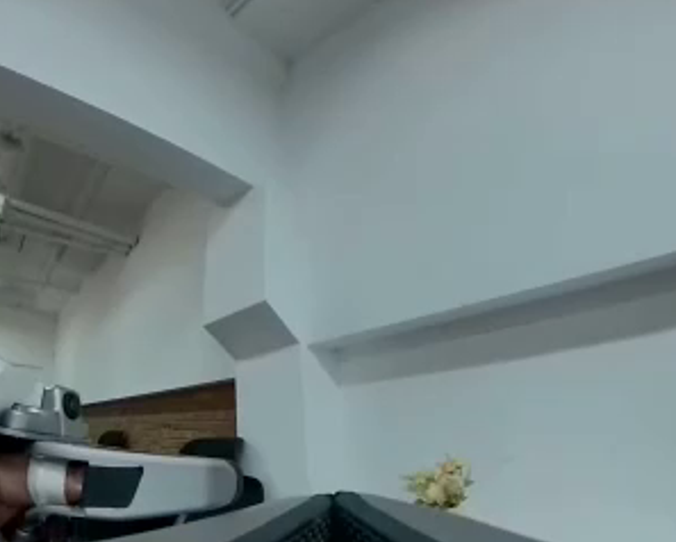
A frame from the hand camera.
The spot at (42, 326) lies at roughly 4.92 meters from the camera.
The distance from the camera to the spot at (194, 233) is 2.21 meters.
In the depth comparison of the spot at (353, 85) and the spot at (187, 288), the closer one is the spot at (353, 85).
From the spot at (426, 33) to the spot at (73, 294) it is 5.62 meters.
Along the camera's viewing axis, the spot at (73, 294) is 4.53 meters out.
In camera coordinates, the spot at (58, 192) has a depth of 2.67 meters.
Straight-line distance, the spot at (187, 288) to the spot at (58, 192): 1.95 meters.
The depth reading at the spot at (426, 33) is 1.31 meters.
